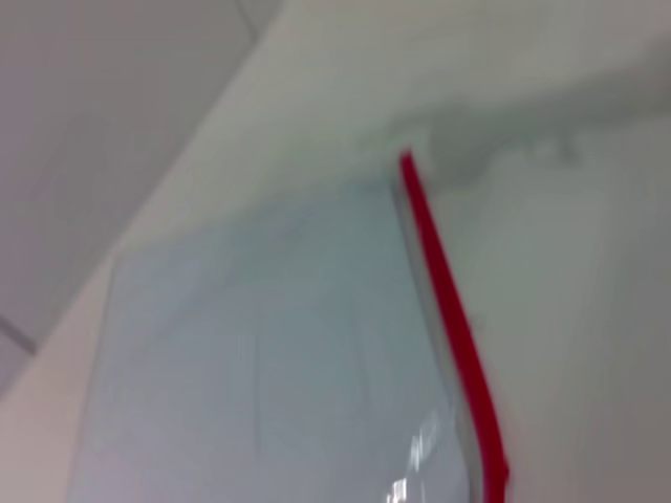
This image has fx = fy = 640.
| depth to the bag at pixel 262,355 (cm) | 38.0 |
| depth reading for pixel 526,391 (cm) | 30.4 |
| farther from camera (pixel 572,196 vs pixel 255,94) | pixel 255,94 |
| pixel 410,333 camera range (cm) | 35.1 |
| estimated 3D distance, the bag at pixel 262,355 to pixel 173,194 (cm) | 21.9 |
| pixel 469,233 compared to pixel 148,79, nearer | pixel 469,233 |
